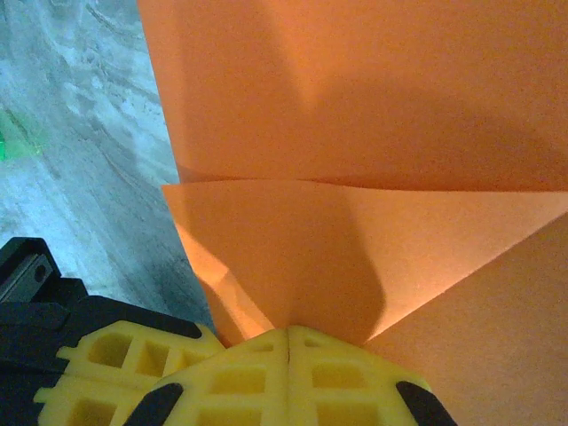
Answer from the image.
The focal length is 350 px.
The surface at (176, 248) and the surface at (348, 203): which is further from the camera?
The surface at (176, 248).
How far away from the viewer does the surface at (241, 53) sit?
7.8 cm or so.
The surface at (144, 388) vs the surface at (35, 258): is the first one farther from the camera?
Nope.
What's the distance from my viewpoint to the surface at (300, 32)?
The camera is 6.6 cm from the surface at (300, 32).
